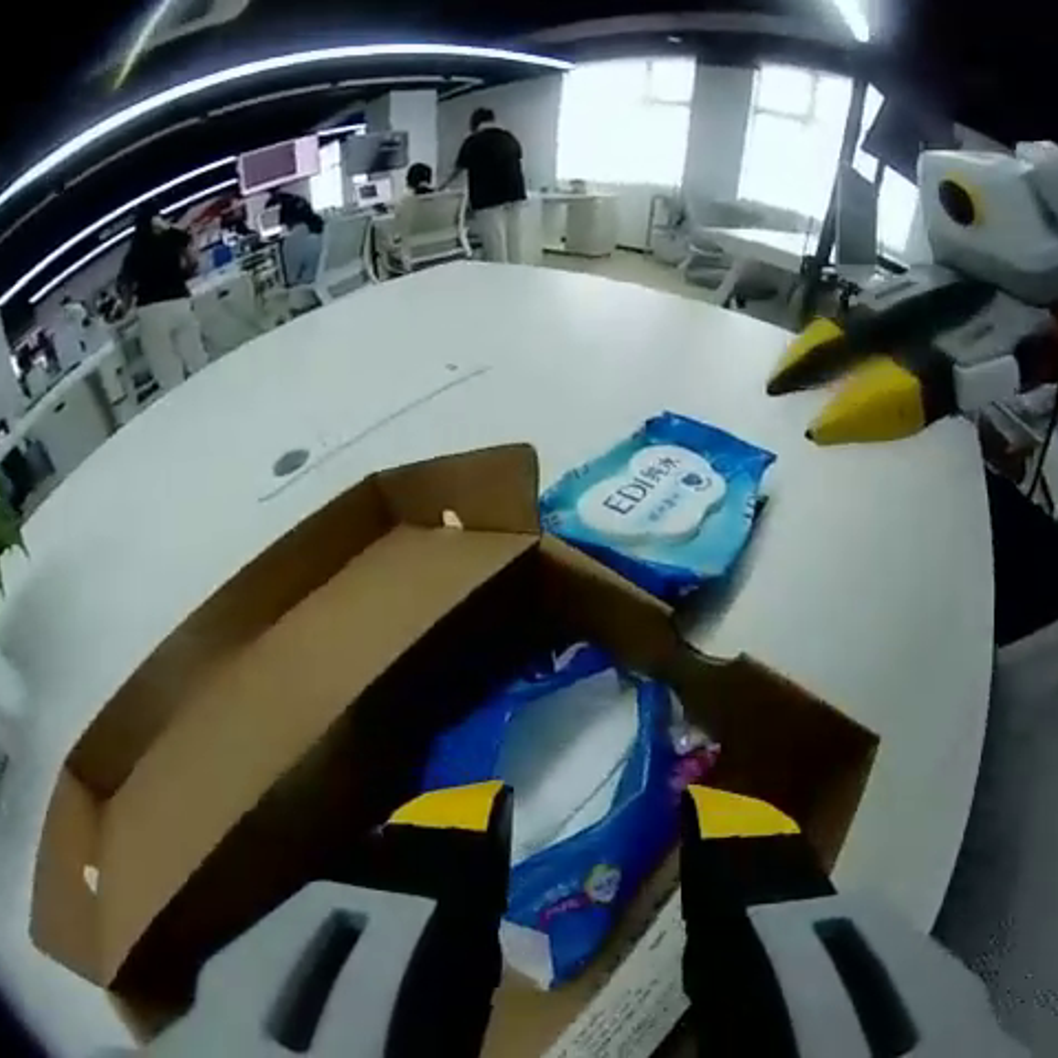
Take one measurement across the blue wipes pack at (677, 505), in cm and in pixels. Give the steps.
Actual size ≈ 11.5 cm
Endpoints: (589, 461), (747, 540)
Size in the image = √((747 − 589)² + (540 − 461)²) = 177 px
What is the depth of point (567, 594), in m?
0.188
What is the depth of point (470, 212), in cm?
241.5
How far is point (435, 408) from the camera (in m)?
0.418
